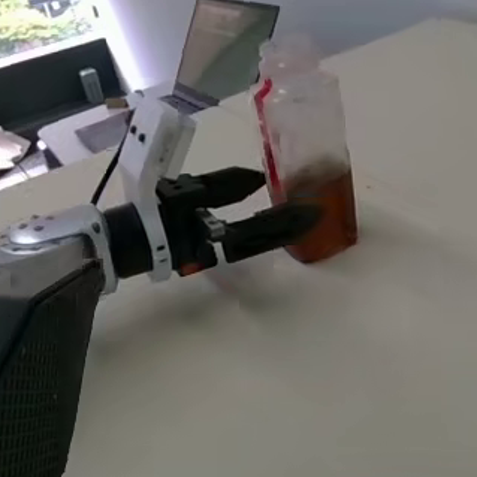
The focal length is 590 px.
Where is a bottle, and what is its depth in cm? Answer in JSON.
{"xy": [298, 100], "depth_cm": 37.6}
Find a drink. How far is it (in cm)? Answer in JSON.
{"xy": [334, 235], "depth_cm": 42.8}
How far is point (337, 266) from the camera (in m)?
0.426
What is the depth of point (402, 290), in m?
0.389
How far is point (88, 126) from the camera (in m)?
1.029
